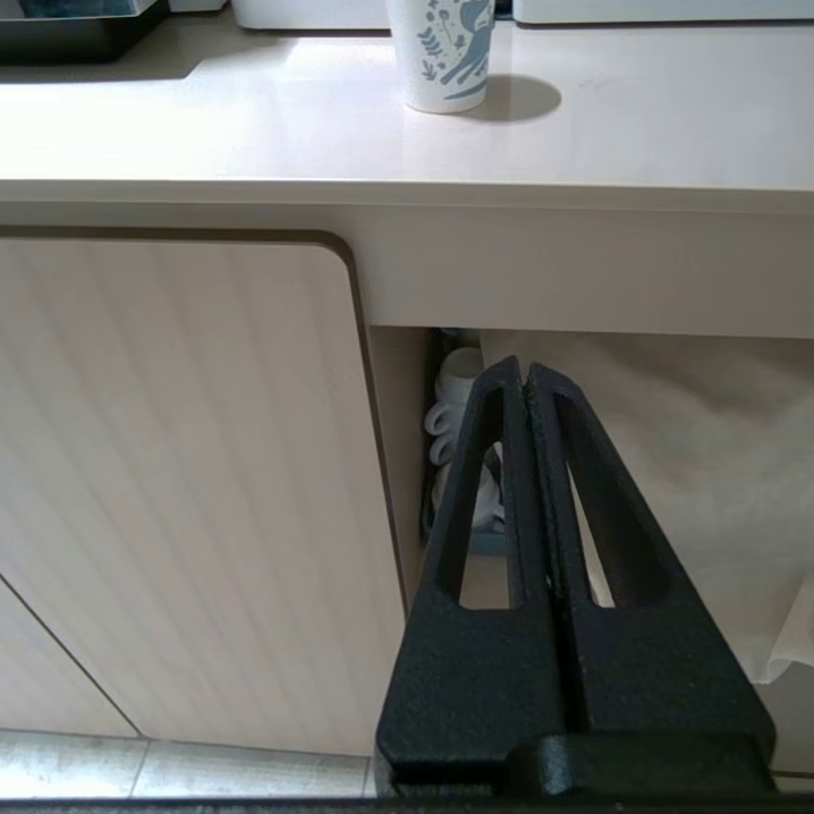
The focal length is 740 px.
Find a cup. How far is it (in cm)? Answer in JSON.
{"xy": [431, 83], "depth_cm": 44.8}
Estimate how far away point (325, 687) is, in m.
0.869
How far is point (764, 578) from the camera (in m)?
0.759
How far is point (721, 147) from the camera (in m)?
0.423
